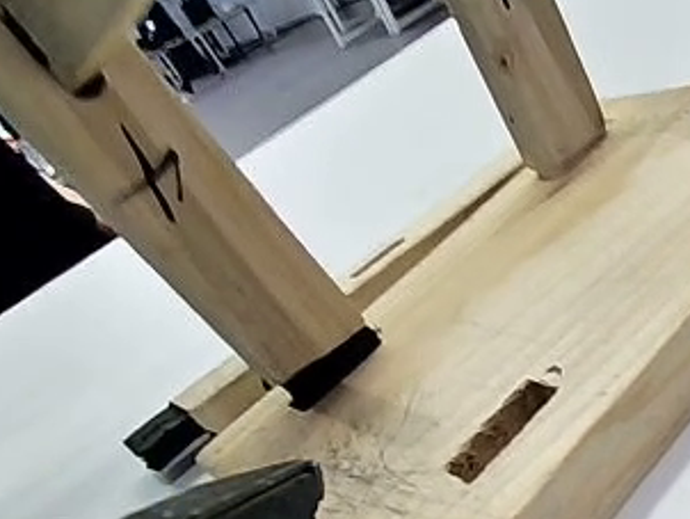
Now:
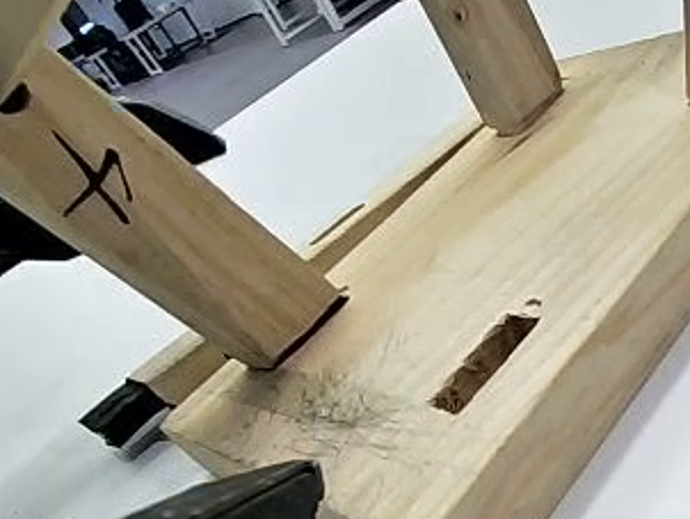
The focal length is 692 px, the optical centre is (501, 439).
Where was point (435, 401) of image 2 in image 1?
[451, 466]
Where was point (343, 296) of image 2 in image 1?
[376, 338]
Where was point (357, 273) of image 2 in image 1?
[390, 315]
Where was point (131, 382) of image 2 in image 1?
[174, 407]
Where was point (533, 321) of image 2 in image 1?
[552, 390]
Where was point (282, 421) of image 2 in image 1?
hidden
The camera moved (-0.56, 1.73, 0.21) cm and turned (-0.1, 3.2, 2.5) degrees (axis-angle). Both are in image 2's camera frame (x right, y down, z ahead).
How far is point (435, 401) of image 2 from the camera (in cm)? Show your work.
Match in image 1: (451, 466)
Lens distortion: small
With the camera's turn undone = (451, 466) rotated by (0.1, -3.2, -2.5) degrees = (413, 468)
Disparity in y = 468 − 401 = 67 px
Pixels from centre = 468 − 439 = 29 px
Depth = (focal length × move down − pixels from centre × move ahead) ÷ disparity = (692 × 1.73 − 29 × 0.21) ÷ 67 = (1197.16 − 6.09) ÷ 67 = 1191.07 ÷ 67 = 17.8 cm
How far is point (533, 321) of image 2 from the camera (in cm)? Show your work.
Match in image 1: (552, 390)
Lens distortion: small
With the camera's turn undone = (552, 390) rotated by (0.1, -3.2, -2.5) degrees = (511, 388)
Disparity in y = 388 − 321 = 67 px
Pixels from centre = 388 − 439 = -51 px
Depth = (focal length × move down − pixels from centre × move ahead) ÷ disparity = (692 × 1.73 − (-51) × 0.21) ÷ 67 = (1197.16 − (-10.71)) ÷ 67 = 1207.87 ÷ 67 = 18.0 cm
